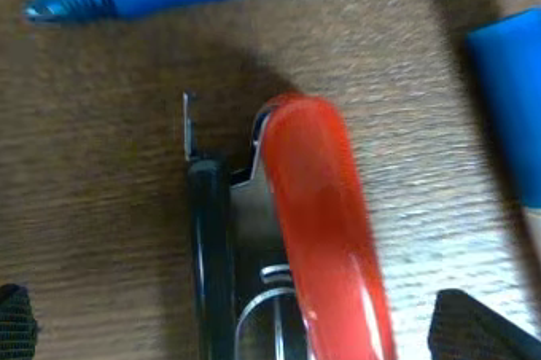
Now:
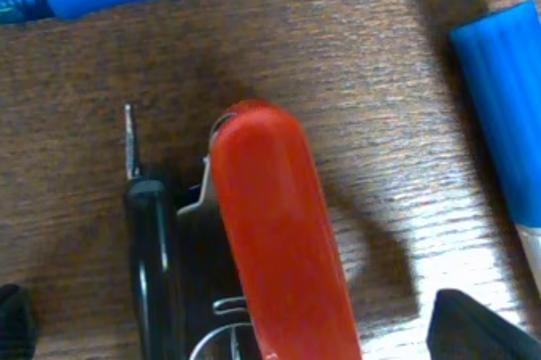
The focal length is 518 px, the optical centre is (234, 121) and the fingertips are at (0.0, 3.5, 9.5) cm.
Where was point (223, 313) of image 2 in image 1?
[269, 281]
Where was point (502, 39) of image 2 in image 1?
[513, 41]
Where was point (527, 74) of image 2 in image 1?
[535, 73]
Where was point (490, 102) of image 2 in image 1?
[503, 97]
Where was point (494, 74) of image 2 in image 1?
[506, 72]
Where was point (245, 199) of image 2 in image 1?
[292, 179]
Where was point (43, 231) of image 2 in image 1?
[98, 210]
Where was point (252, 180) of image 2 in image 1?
[298, 162]
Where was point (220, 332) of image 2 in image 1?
[266, 298]
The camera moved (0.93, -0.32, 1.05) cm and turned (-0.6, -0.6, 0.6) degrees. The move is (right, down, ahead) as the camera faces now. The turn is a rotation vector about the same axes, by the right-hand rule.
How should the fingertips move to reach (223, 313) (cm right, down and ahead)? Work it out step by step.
In image 1: (269, 281)
Lens distortion: small
Without the rotation = (269, 281) rotated by (0.6, 0.6, -0.6) degrees = (276, 275)
Parallax in x = 276 - 223 = 53 px
Pixels from centre = 276 - 234 = 42 px
Depth = (focal length * move right - pixels from centre * move ahead) / parallax = (518 * 0.93 - 42 * 1.05) / 53 = (481.74 - 44.1) / 53 = 437.64 / 53 = 8.3 cm
Right of the camera = (x - centre x) * depth / focal length = (223 - 234) * 8.3 / 518 = -0.2 cm
Down from the camera = (y - centre y) * depth / focal length = (313 - 121) * 8.3 / 518 = 3.1 cm
Offset = (right, down, depth) - fingertips = (-0.2, 3.1, 8.3) - (0.0, 3.5, 9.5) = (-0.2, -0.4, -1.2) cm
Between the fingers? yes
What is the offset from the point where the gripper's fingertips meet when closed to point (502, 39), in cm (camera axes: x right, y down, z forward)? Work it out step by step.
In image 1: (513, 41)
Lens distortion: small, but the point shifts too little to triangulate reliably
Estimated depth ~ 8.8 cm
Right of the camera = (x - centre x) * depth / focal length = (502 - 234) * 8.8 / 518 = 4.6 cm
Down from the camera = (y - centre y) * depth / focal length = (39 - 121) * 8.8 / 518 = -1.4 cm
Offset = (right, down, depth) - fingertips = (4.6, -1.4, 8.8) - (0.0, 3.5, 9.5) = (4.6, -4.9, -0.7) cm
Between the fingers? no
